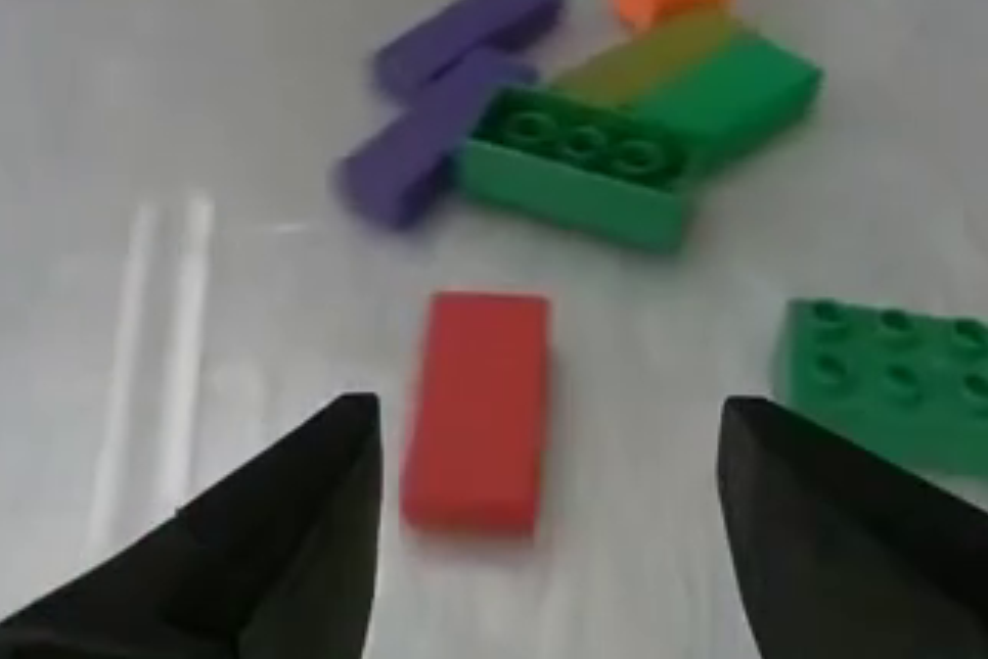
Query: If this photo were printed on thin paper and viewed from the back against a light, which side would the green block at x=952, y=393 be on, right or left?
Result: left
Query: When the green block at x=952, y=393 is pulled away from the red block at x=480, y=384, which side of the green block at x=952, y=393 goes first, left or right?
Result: right
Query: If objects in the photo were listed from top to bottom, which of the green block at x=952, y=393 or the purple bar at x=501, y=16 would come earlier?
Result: the purple bar
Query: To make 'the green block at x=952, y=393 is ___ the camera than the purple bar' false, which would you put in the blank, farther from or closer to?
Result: farther from
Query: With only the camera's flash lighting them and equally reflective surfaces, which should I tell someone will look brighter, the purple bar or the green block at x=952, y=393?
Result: the green block
